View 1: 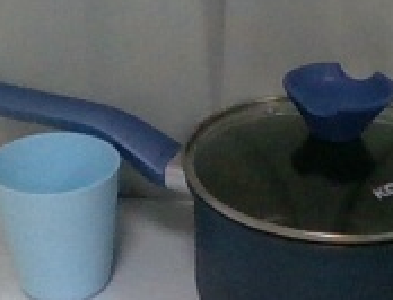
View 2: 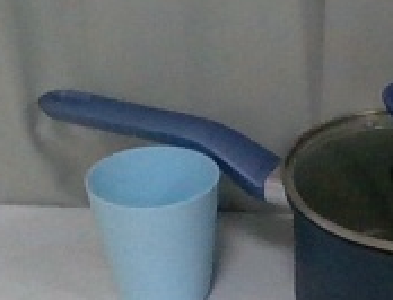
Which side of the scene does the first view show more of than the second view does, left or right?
Right
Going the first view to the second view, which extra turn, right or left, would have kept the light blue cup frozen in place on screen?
Right
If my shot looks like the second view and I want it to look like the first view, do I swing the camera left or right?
Right
